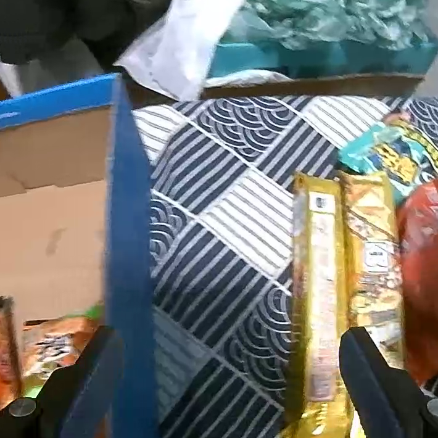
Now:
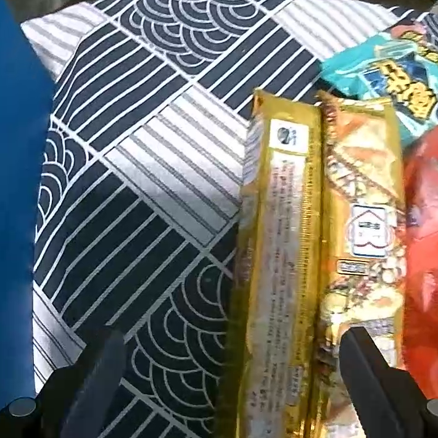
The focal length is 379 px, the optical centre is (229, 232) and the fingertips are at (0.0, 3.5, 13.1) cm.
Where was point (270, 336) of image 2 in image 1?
[321, 323]
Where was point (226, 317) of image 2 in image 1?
[290, 321]
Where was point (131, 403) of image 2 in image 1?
[232, 378]
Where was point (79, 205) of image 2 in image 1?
[188, 252]
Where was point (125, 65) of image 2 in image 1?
[205, 155]
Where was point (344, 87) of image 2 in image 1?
[354, 166]
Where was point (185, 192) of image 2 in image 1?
[256, 242]
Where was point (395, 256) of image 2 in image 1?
[394, 271]
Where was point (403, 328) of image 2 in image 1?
[404, 314]
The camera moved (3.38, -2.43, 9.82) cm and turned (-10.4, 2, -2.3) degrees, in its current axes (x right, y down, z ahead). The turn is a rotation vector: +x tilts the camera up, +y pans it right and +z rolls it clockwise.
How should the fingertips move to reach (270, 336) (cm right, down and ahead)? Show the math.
In image 1: (321, 323)
Lens distortion: small
Corrected for the turn = (321, 323) rotated by (10.4, -2, 2.3) degrees = (303, 255)
Disparity in y = 255 − 336 = -81 px
Pixels from centre = 255 − 232 = 23 px
Depth = (focal length × move down − pixels from centre × move ahead) ÷ disparity = (379 × (-2.43) − 23 × 9.82) ÷ (-81) = (-920.97 − 225.86) ÷ (-81) = -1146.83 ÷ (-81) = 14.2 cm
Right of the camera = (x − centre x) × depth ÷ focal length = (270 − 229) × 14.2 ÷ 379 = 1.5 cm
Down from the camera = (y − centre y) × depth ÷ focal length = (336 − 232) × 14.2 ÷ 379 = 3.9 cm
Offset = (right, down, depth) − fingertips = (1.5, 3.9, 14.2) − (0.0, 3.5, 13.1) = (1.5, 0.4, 1.1) cm
Between the fingers? maybe
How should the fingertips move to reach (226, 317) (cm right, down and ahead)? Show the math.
In image 1: (290, 321)
Lens distortion: small
Corrected for the turn = (290, 321) rotated by (10.4, -2, 2.3) degrees = (273, 252)
Disparity in y = 252 − 317 = -65 px
Pixels from centre = 252 − 232 = 20 px
Depth = (focal length × move down − pixels from centre × move ahead) ÷ disparity = (379 × (-2.43) − 20 × 9.82) ÷ (-65) = (-920.97 − 196.4) ÷ (-65) = -1117.37 ÷ (-65) = 17.2 cm
Right of the camera = (x − centre x) × depth ÷ focal length = (226 − 229) × 17.2 ÷ 379 = -0.1 cm
Down from the camera = (y − centre y) × depth ÷ focal length = (317 − 232) × 17.2 ÷ 379 = 3.9 cm
Offset = (right, down, depth) − fingertips = (-0.1, 3.9, 17.2) − (0.0, 3.5, 13.1) = (-0.1, 0.4, 4.1) cm
Between the fingers? no
